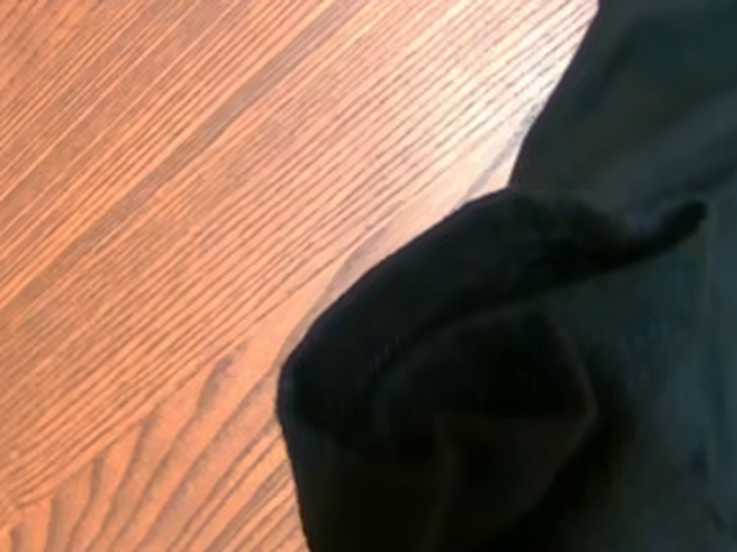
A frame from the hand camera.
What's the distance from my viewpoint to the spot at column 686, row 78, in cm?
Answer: 32.2 cm.
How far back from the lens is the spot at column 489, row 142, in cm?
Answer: 35.9 cm.
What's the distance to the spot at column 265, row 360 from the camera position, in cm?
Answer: 38.2 cm.
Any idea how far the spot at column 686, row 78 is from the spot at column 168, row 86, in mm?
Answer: 228 mm.
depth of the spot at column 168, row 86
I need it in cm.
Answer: 39.5 cm.
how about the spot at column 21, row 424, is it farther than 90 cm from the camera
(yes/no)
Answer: No.
